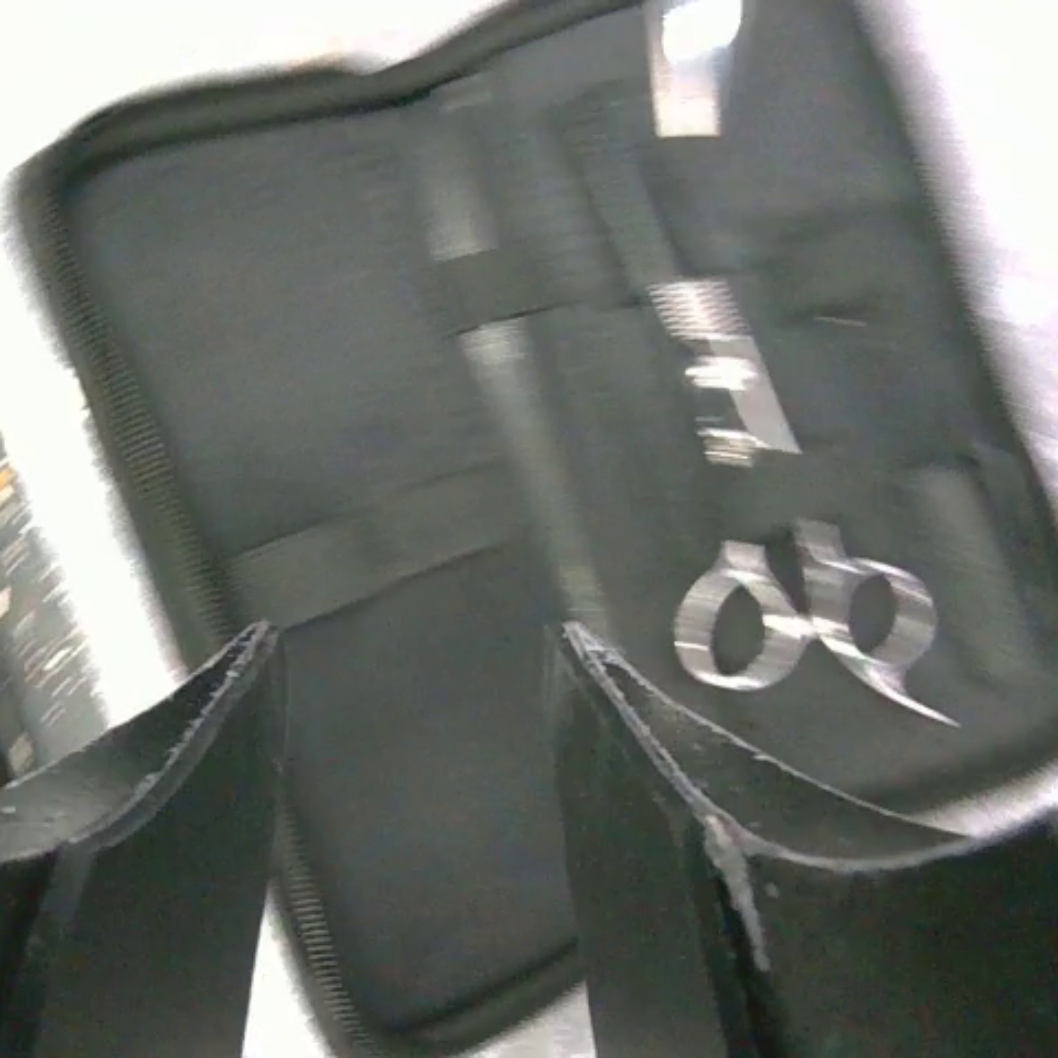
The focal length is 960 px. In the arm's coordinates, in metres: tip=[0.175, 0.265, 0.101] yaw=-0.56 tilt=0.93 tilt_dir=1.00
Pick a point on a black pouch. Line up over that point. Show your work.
Black pouch: pixel (419, 287)
Where the gripper would land: (420, 618)
Gap right in the image ~ 0.000 m
Gap up in the image ~ 0.083 m
Image right, in the arm's axes = (cos(yaw), sin(yaw)) = (cos(-0.56), sin(-0.56)) = (0.847, -0.531)
Image up, in the arm's axes = (-sin(yaw), cos(yaw)) = (0.531, 0.847)
Move = gap right * image right + gap up * image up = 0.000 * (0.847, -0.531) + 0.083 * (0.531, 0.847) = (0.044, 0.070) m
New position = tip + move = (0.175, 0.265) + (0.044, 0.070) = (0.219, 0.335) m
Length of the move = sqrt(0.044**2 + 0.070**2) = 0.083 m
Already lined up (within 0.02 m)? 0.083 >= 0.02, so no
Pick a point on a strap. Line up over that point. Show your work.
Strap: pixel (439, 523)
Where the gripper would land: (420, 618)
Gap right in the image ~ 0.005 m
Gap up in the image ~ 0.023 m
Image right, in the arm's axes = (cos(yaw), sin(yaw)) = (cos(-0.56), sin(-0.56)) = (0.847, -0.531)
Image up, in the arm's axes = (-sin(yaw), cos(yaw)) = (0.531, 0.847)
Move = gap right * image right + gap up * image up = 0.005 * (0.847, -0.531) + 0.023 * (0.531, 0.847) = (0.016, 0.017) m
New position = tip + move = (0.175, 0.265) + (0.016, 0.017) = (0.191, 0.282) m
Length of the move = sqrt(0.016**2 + 0.017**2) = 0.023 m
Already lined up (within 0.02 m)? 0.023 >= 0.02, so no
